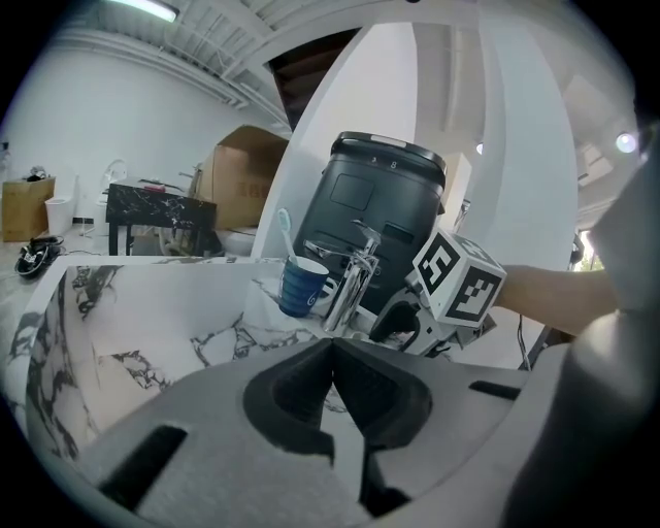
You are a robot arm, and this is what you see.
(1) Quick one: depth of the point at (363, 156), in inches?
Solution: Its depth is about 21 inches.
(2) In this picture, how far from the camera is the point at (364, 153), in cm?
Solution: 54 centimeters, roughly.
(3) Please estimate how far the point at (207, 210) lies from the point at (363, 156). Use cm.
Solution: It's about 76 centimeters.
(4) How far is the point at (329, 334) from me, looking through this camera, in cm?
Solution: I'd estimate 26 centimeters.
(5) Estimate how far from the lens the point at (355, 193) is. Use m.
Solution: Looks like 0.57 meters.
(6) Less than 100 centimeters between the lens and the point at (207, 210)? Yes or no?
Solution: Yes.
